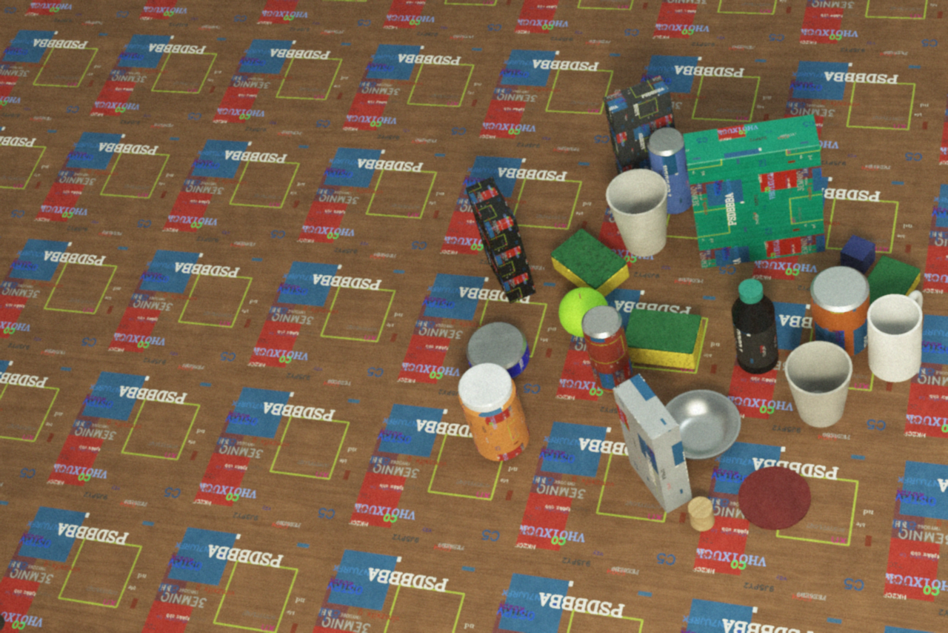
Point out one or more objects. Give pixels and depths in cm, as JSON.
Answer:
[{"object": "can", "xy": [671, 167], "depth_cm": 230.1}]

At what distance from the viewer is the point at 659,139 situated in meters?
2.297

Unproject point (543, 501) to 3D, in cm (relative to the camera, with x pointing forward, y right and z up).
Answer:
(214.0, 9.0, -24.0)

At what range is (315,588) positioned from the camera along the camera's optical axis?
212.9 centimetres

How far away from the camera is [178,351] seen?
2.416 m

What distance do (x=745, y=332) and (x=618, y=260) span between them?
25.8 centimetres

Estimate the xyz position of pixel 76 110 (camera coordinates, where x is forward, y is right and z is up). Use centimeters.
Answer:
(278.1, -67.0, 34.8)

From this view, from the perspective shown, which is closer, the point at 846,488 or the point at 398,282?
the point at 846,488

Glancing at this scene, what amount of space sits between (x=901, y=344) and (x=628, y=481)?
387 millimetres

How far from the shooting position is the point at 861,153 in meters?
2.384

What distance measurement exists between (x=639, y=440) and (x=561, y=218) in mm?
504

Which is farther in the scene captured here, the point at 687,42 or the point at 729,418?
the point at 687,42

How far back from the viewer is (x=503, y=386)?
209.9 centimetres

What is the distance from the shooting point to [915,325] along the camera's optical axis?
6.958 feet

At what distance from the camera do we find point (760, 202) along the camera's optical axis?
2208 mm

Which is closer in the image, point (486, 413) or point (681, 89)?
point (486, 413)

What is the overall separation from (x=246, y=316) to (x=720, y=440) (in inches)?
28.89

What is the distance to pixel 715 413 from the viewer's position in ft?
7.080
